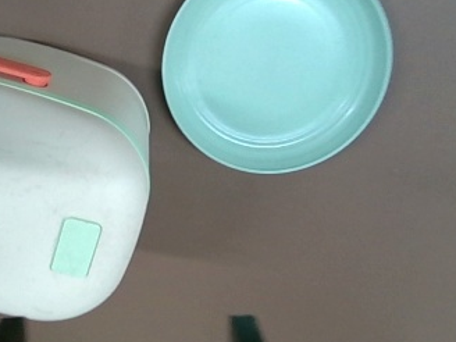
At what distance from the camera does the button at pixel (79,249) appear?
351 mm

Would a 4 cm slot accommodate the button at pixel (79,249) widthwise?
yes

